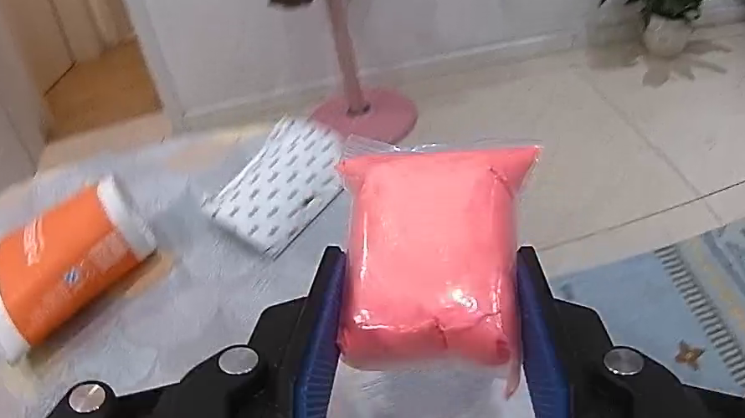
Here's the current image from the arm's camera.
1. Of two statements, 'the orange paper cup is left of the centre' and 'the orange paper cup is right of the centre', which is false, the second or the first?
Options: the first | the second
the second
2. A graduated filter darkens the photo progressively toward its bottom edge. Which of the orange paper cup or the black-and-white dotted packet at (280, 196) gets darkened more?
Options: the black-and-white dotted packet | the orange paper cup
the orange paper cup
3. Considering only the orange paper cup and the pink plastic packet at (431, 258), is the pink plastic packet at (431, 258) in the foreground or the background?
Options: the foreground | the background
the foreground
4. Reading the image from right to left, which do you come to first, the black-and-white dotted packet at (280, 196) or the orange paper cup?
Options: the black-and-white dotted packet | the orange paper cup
the black-and-white dotted packet
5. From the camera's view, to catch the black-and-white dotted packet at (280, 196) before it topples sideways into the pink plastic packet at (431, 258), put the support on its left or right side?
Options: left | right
right
